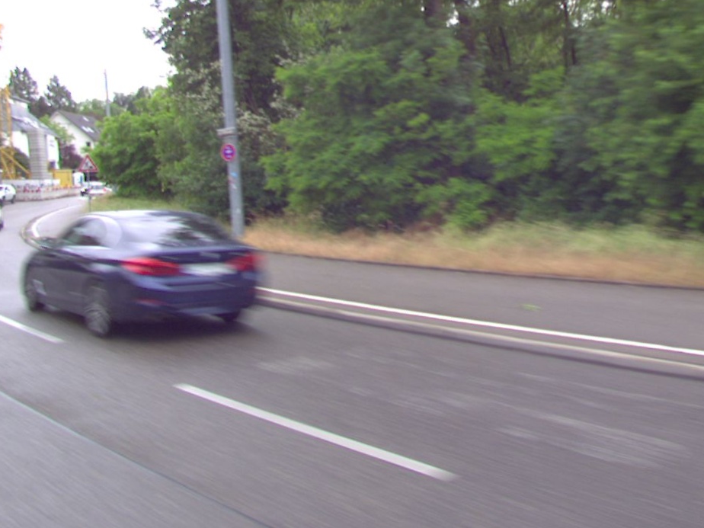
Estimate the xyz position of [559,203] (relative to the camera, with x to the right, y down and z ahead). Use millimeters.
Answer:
(5022, -1432, 18005)

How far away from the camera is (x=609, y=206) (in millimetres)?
16948

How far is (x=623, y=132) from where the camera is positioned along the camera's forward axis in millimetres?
16583

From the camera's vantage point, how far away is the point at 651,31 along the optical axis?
13980 mm

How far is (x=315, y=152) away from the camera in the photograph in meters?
20.7

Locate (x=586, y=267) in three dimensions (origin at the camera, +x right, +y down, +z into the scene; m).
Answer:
(3.40, 0.05, 10.84)

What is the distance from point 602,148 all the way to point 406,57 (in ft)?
20.5

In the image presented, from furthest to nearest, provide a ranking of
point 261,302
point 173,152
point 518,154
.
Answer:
point 173,152
point 518,154
point 261,302

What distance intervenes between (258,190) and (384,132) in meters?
8.66

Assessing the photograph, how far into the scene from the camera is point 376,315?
1002 centimetres

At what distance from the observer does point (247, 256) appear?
7870mm

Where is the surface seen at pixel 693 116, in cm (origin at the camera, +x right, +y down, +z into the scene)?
(604, -251, 1291)

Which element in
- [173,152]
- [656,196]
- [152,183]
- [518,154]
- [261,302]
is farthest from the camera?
[152,183]

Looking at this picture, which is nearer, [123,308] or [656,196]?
[123,308]

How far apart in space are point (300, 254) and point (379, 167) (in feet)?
39.1

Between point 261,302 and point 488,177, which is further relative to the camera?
point 488,177

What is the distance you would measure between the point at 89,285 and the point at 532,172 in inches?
489

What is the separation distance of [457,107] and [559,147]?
4.18 m

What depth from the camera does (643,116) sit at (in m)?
15.1

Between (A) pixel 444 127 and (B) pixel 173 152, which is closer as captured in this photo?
(A) pixel 444 127

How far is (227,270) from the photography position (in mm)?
7880

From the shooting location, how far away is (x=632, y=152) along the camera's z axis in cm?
1416

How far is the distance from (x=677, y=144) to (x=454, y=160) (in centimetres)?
847
